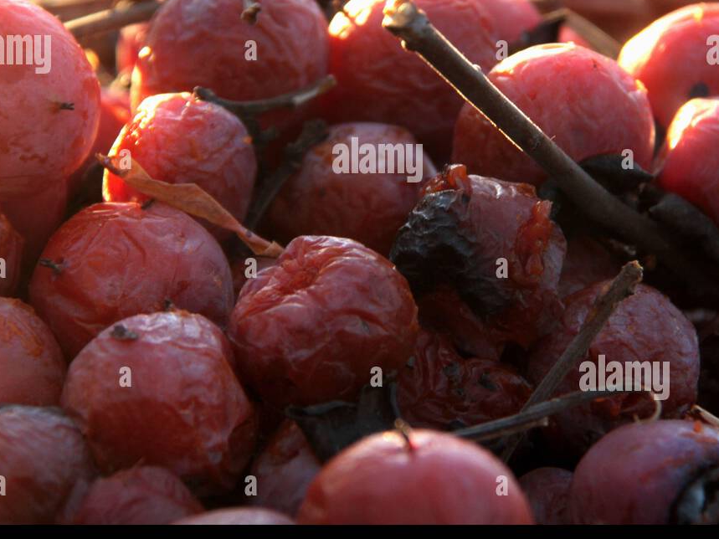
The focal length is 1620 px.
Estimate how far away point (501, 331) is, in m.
0.242
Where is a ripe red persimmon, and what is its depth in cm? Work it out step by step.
Location: (416, 484)
Endpoints: (311, 484), (518, 486)
Span in pixels = sqrt((518 - 311)^2 + (486 - 484)^2) = 207 px
True span: about 2.4 cm
Depth = focal length * true span / span in pixels = 1620 * 2.4 / 207 = 18.8 cm
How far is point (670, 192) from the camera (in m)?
0.254
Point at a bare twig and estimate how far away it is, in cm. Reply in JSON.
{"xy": [546, 149], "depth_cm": 23.5}
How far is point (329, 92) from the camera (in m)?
0.276
